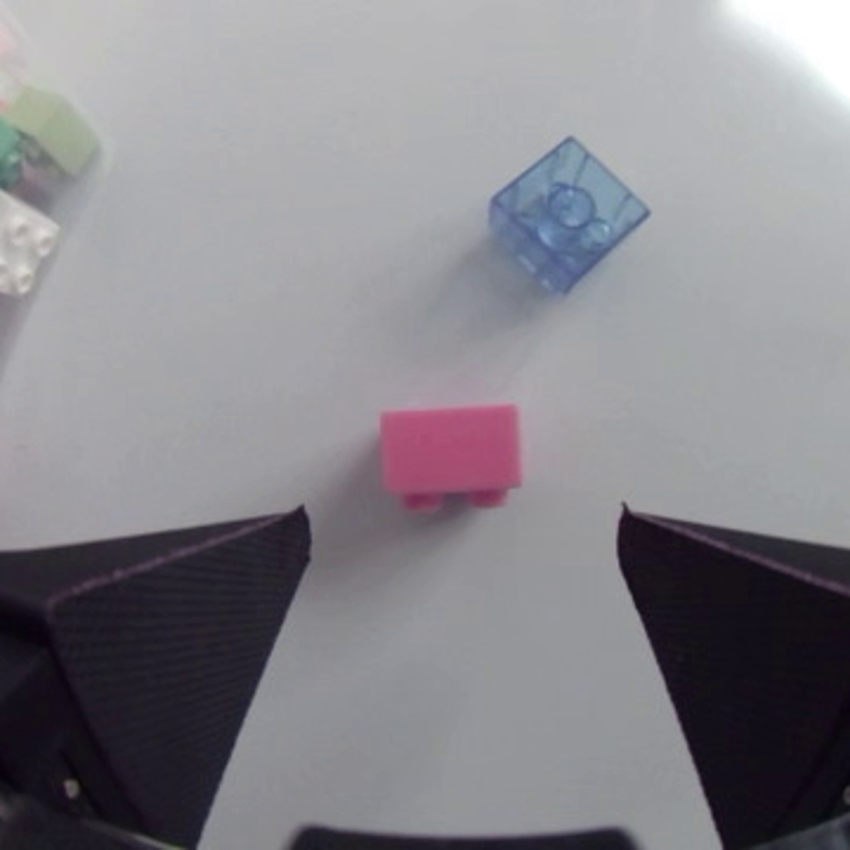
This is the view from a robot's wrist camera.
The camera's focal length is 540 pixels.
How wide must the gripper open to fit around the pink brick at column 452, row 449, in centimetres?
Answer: 2.0 cm
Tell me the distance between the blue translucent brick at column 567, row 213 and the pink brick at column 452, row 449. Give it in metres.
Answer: 0.069 m
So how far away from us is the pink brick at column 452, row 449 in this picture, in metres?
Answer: 0.119 m
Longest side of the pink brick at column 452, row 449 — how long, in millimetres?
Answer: 31 mm
